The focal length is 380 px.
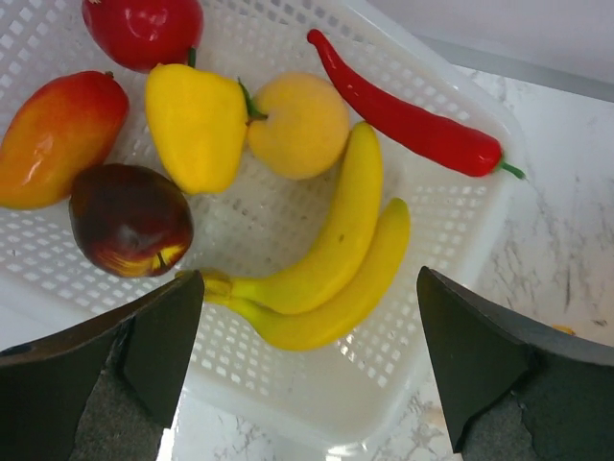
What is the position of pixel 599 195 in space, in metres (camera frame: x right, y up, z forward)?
(0.313, 0.040, 0.406)

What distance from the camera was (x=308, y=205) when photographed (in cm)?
33.6

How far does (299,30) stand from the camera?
268mm

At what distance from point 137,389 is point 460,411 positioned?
0.282 feet

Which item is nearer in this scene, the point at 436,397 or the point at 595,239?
the point at 436,397

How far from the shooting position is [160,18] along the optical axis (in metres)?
0.24

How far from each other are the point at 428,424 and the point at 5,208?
0.40 metres

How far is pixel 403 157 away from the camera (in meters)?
0.36

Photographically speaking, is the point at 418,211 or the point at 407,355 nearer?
the point at 407,355

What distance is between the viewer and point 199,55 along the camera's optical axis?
31.0cm

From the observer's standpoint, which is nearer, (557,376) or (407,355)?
(557,376)

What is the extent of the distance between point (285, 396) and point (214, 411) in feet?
0.35

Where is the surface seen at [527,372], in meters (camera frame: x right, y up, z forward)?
(0.042, -0.027, 0.072)

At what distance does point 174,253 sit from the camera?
26.3 centimetres

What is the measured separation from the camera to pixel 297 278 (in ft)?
0.87

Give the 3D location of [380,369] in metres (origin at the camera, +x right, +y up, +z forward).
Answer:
(0.048, -0.097, 0.264)

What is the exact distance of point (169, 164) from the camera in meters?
0.26

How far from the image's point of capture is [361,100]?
28.0 cm

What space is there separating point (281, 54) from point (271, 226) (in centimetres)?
14.0

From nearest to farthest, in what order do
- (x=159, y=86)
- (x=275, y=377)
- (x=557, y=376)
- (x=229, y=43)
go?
(x=557, y=376) → (x=159, y=86) → (x=275, y=377) → (x=229, y=43)

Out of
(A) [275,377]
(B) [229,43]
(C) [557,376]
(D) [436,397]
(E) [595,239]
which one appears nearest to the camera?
(C) [557,376]

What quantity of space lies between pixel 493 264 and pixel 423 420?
16.9cm

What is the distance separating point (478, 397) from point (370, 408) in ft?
0.57
